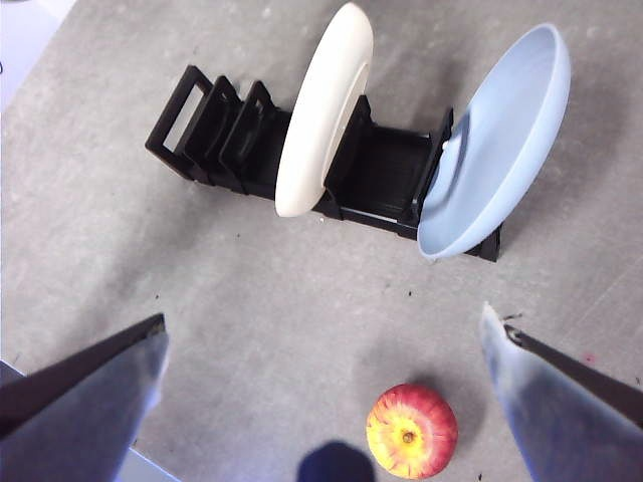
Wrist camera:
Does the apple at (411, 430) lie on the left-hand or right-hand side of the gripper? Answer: Right.
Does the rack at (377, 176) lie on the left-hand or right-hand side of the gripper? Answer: Right.
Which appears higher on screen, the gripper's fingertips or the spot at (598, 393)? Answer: The gripper's fingertips.
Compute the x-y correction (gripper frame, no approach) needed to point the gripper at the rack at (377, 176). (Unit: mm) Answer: 53 millimeters to the right / 42 millimeters down.
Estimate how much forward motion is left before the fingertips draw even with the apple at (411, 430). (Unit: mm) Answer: About 156 millimeters.
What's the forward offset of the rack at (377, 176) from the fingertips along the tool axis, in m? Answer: About 0.371 meters.
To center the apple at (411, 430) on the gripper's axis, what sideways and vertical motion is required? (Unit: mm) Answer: 63 millimeters to the right / 190 millimeters down.
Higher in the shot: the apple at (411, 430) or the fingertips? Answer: The fingertips.
